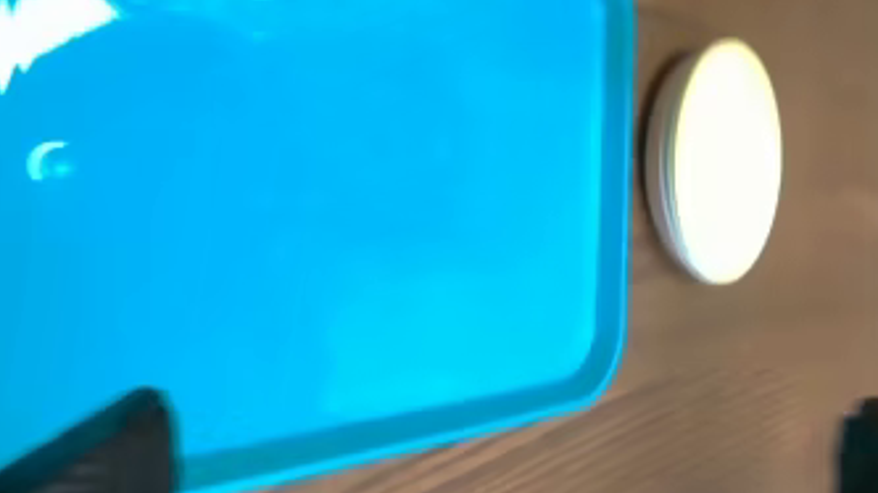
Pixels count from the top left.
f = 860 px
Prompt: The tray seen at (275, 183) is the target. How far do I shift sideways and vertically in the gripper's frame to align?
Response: left 0.107 m and down 0.122 m

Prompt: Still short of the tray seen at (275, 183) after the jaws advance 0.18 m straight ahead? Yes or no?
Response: yes

